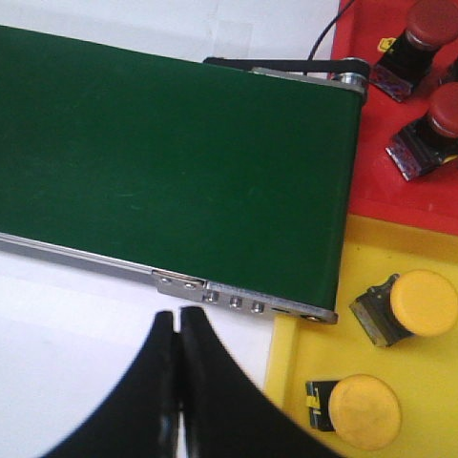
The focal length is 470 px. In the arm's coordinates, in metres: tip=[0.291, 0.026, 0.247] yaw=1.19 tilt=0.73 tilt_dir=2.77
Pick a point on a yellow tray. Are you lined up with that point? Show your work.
Yellow tray: pixel (446, 249)
Going straight down, the gripper lands at: (190, 379)
Gap right in the image ≈ 0.184 m
Gap up in the image ≈ 0.088 m
Image right, in the arm's axes = (cos(yaw), sin(yaw)) = (cos(1.19), sin(1.19)) = (0.372, 0.928)
Image up, in the arm's axes = (-sin(yaw), cos(yaw)) = (-0.928, 0.372)
Move = gap right × image right + gap up × image up = 0.184 × (0.372, 0.928) + 0.088 × (-0.928, 0.372) = (-0.013, 0.203) m
Goal = tip + move = (0.291, 0.026) + (-0.013, 0.203) = (0.278, 0.229) m
Distance to move = √((-0.013)² + 0.203²) = 0.203 m
Lined up (within 0.02 m)? 0.203 ≥ 0.02, so no
